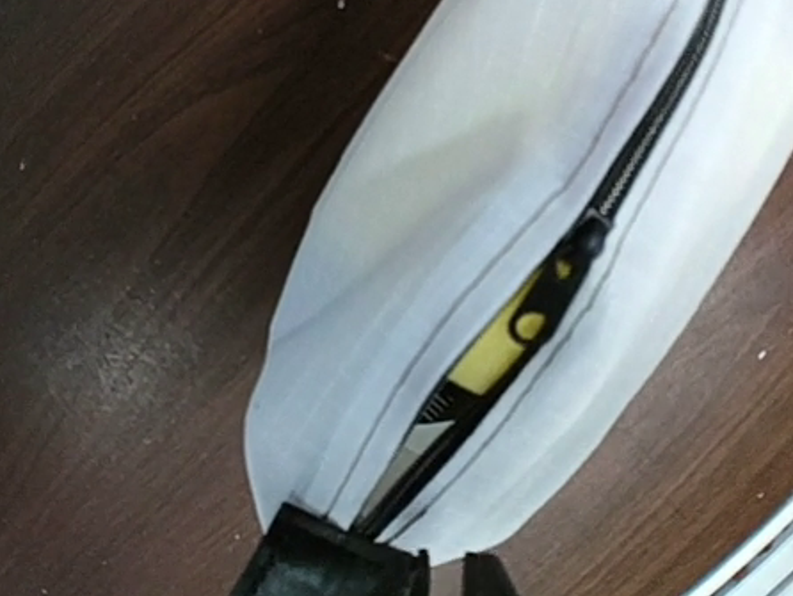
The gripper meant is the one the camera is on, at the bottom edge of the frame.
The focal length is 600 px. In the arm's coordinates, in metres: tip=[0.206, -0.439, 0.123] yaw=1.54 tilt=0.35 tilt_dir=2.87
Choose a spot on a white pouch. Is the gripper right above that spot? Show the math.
White pouch: at (571, 152)
Spot straight below the gripper: (438, 540)
Gap right in the image ~ 0.019 m
Gap up in the image ~ 0.071 m
Image right, in the arm's axes = (cos(yaw), sin(yaw)) = (cos(1.54), sin(1.54)) = (0.031, 1.000)
Image up, in the arm's axes = (-sin(yaw), cos(yaw)) = (-1.000, 0.031)
Move = gap right * image right + gap up * image up = 0.019 * (0.031, 1.000) + 0.071 * (-1.000, 0.031) = (-0.070, 0.021) m
New position = tip + move = (0.206, -0.439) + (-0.070, 0.021) = (0.136, -0.418) m
Length of the move = sqrt((-0.070)**2 + 0.021**2) = 0.073 m
Lined up (within 0.02 m)? 0.073 >= 0.02, so no
